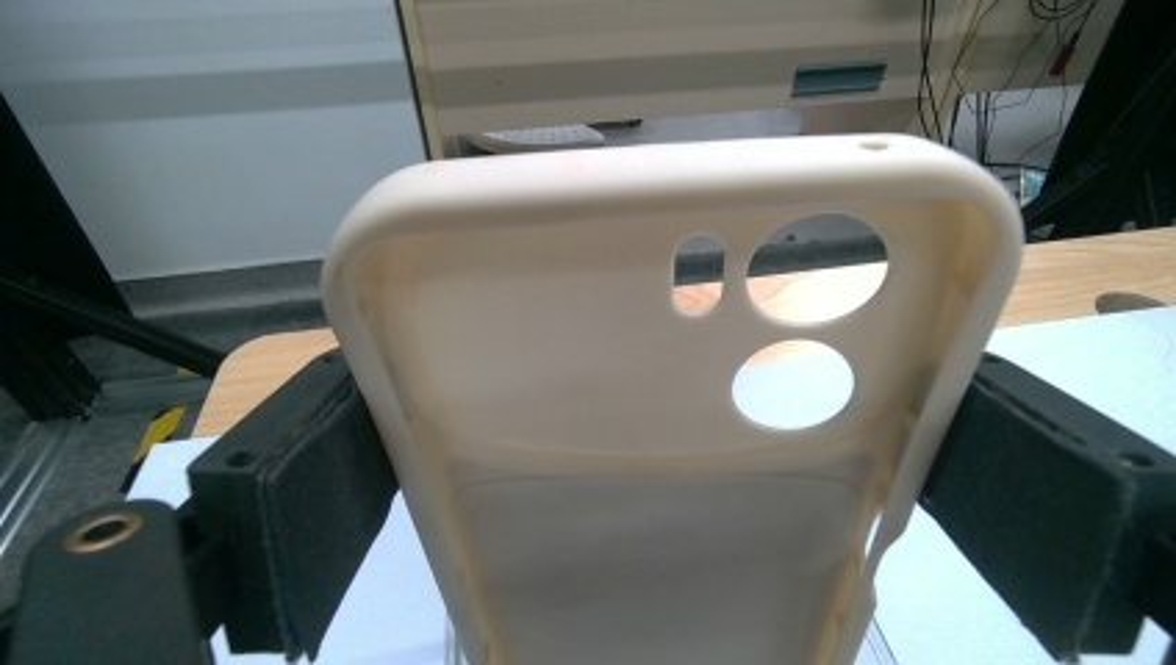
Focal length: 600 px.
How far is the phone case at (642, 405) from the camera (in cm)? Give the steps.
Physical size ~ 7.5 cm
Edge pixels: (373, 414), (961, 396)
Apparent size = sqrt((961 - 373)**2 + (414 - 396)**2) = 588 px
Distance = focal length * physical size / apparent size = 600 * 7.5 / 588 = 7.7 cm
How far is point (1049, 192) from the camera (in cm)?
128.8
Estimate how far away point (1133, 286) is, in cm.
38.9
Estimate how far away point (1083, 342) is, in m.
0.321
